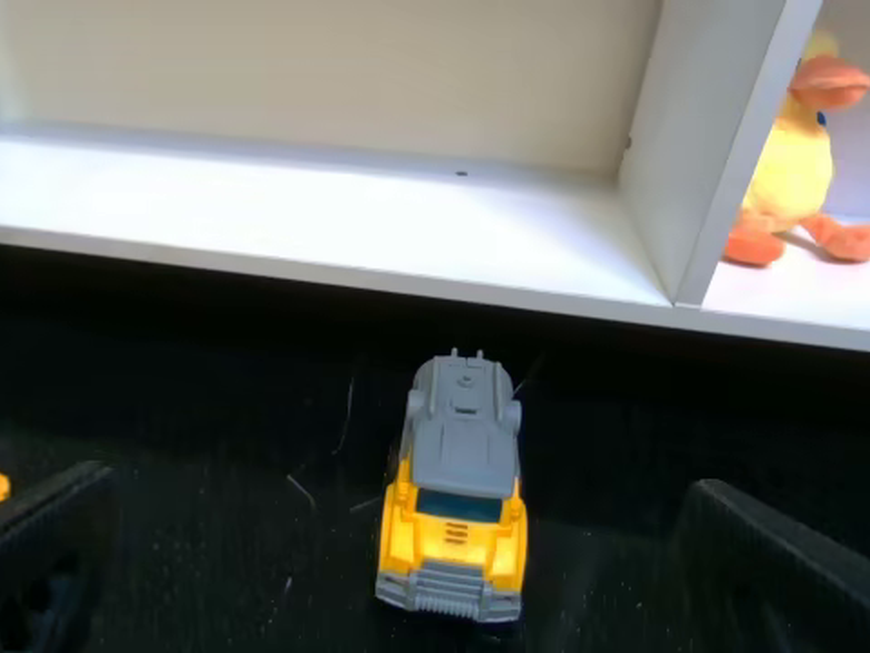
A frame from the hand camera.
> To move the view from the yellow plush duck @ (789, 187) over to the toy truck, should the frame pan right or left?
left
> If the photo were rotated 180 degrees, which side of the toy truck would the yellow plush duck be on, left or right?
left
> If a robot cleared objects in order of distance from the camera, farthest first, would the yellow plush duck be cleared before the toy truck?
yes
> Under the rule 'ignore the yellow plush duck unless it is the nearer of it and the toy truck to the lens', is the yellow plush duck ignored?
yes
